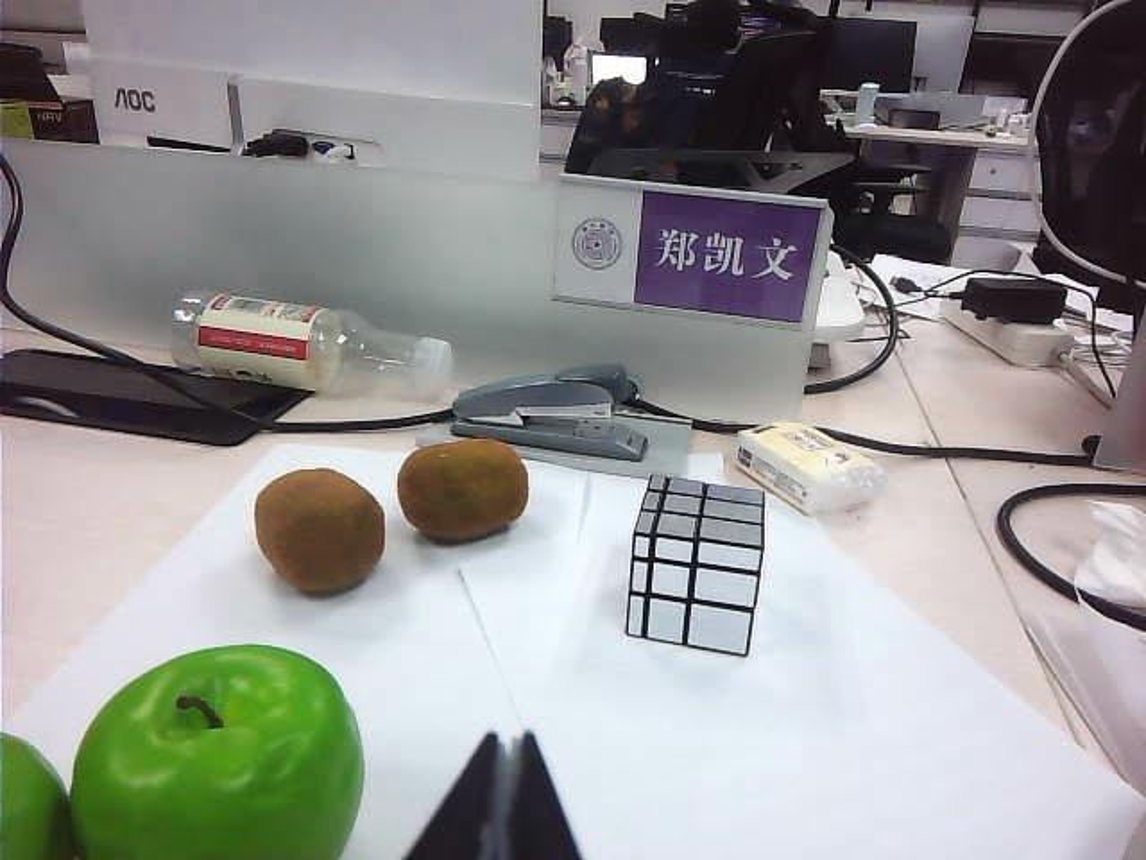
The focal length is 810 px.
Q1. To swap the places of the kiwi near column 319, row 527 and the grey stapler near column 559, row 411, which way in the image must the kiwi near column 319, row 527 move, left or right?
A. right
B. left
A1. A.

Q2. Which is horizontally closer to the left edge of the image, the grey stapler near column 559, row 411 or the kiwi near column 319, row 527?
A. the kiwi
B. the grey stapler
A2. A.

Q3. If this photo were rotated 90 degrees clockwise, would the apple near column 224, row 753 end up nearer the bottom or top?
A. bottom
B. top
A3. B.

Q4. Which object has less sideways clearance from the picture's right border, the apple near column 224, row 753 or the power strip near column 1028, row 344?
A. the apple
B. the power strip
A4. B.

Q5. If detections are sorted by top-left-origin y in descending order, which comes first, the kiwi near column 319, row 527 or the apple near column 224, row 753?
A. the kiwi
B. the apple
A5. B.

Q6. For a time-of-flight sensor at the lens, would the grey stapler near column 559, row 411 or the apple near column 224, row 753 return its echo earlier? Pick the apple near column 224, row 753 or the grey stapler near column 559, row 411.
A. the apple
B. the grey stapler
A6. A.

